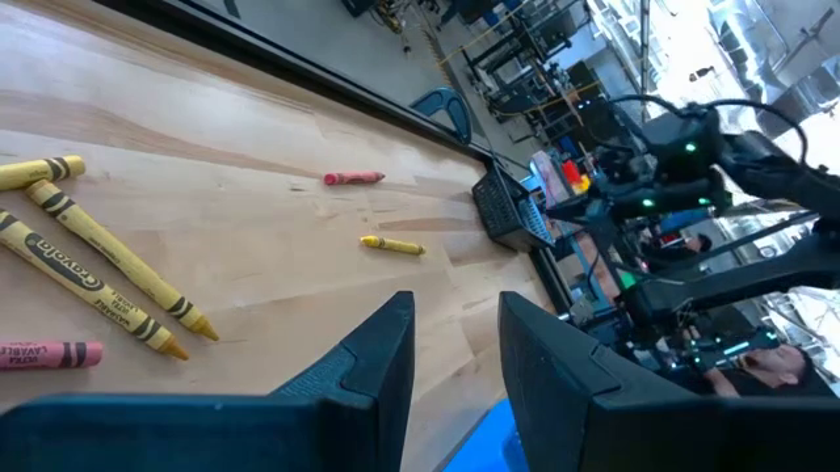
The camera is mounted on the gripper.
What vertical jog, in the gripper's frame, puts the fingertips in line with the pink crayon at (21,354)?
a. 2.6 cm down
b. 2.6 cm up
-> a. 2.6 cm down
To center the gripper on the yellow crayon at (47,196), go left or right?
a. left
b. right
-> a. left
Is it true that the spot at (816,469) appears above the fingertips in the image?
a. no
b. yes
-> a. no
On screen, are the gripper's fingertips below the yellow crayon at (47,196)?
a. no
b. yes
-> b. yes
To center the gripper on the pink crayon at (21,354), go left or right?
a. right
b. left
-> b. left
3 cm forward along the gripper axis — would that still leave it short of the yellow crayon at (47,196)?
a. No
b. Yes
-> b. Yes
